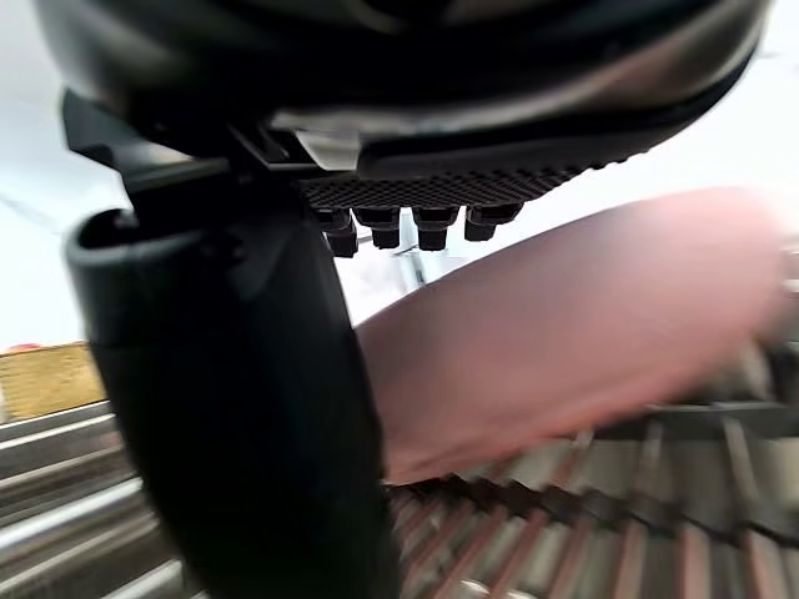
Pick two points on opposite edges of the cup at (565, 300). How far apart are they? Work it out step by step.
True span ≈ 4.4 cm
Edge pixels: (543, 234), (606, 421)
Apparent span = √((606 - 543)² + (421 - 234)²) = 197 px
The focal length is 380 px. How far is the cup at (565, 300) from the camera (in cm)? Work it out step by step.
Distance = focal length · true span / apparent span = 380 · 4.4 / 197 = 8.5 cm
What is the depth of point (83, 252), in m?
0.048
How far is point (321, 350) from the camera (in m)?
0.062
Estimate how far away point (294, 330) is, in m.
0.059
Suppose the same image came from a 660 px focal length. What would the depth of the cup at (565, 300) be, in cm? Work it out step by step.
Distance = focal length · true span / apparent span = 660 · 4.4 / 197 = 14.7 cm
